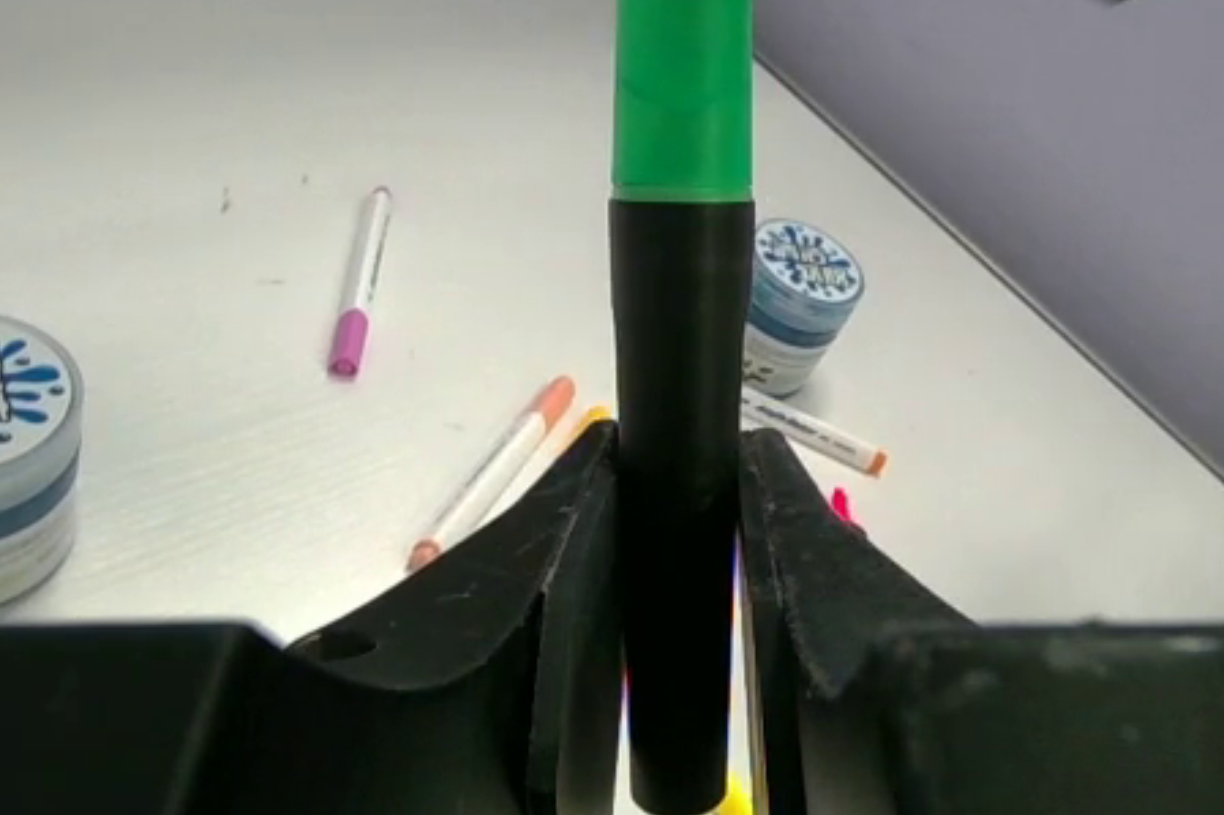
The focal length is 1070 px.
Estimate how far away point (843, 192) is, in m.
0.752
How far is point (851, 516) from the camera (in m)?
0.517
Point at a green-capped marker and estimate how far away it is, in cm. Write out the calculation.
Location: (680, 164)
Edges: (617, 357), (740, 357)
Span in pixels = 740 - 617 = 123 px
True span: about 1.4 cm
Distance from the camera = focal length * true span / span in pixels = 1070 * 1.4 / 123 = 12.2 cm
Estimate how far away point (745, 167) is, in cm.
11.7
